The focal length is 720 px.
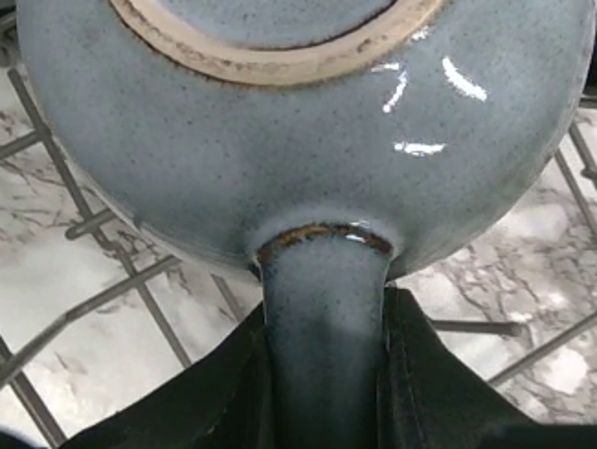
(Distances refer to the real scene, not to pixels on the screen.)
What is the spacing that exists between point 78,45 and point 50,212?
8.16 inches

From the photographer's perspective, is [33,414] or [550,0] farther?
[33,414]

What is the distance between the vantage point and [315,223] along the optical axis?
0.354 feet

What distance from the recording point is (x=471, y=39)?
10.0 cm

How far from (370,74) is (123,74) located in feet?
0.115

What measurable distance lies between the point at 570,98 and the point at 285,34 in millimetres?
49

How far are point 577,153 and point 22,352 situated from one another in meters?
0.250

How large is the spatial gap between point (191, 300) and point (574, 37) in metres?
0.226

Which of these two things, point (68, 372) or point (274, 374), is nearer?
point (274, 374)

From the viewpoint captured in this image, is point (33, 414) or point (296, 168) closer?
point (296, 168)

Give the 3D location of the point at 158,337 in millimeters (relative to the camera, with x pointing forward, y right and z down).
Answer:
(308, -57, 47)

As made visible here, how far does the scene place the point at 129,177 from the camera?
11.2 cm

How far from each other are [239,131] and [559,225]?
25.9cm

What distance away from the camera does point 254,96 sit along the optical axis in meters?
0.100

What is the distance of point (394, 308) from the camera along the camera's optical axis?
0.415 ft

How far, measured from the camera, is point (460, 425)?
7.7 centimetres

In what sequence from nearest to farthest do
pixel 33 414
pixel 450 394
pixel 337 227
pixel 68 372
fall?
pixel 450 394, pixel 337 227, pixel 33 414, pixel 68 372

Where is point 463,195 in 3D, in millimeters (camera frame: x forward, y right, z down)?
(110, 26, -4)

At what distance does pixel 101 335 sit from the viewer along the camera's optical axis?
0.307 m

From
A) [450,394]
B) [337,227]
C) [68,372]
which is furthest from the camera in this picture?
[68,372]

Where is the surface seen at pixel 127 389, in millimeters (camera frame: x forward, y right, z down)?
(309, -70, 68)

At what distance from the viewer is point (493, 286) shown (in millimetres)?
323

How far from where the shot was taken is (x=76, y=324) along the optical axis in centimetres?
30.5
